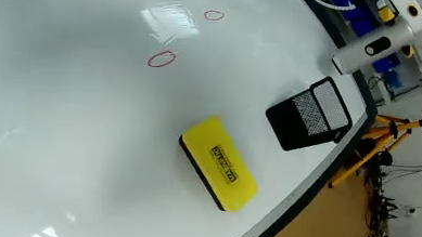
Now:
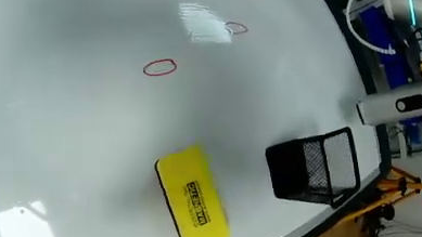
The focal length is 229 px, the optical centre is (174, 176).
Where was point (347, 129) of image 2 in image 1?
[329, 78]
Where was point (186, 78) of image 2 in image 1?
[185, 64]
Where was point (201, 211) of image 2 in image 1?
[229, 170]
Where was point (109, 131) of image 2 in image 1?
[132, 119]
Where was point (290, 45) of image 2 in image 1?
[262, 21]
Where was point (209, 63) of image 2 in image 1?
[201, 48]
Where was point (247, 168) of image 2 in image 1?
[255, 129]
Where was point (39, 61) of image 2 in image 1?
[51, 71]
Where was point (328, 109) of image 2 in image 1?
[309, 68]
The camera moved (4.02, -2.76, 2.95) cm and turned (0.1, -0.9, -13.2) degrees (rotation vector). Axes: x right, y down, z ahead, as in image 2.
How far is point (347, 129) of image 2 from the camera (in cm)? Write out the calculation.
Same point in image 1: (329, 78)
Lens distortion: too large to triangulate
Depth ≈ 21.0 cm
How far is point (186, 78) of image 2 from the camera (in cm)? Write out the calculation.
Same point in image 1: (185, 64)
Lens distortion: too large to triangulate
Depth ≈ 25.5 cm
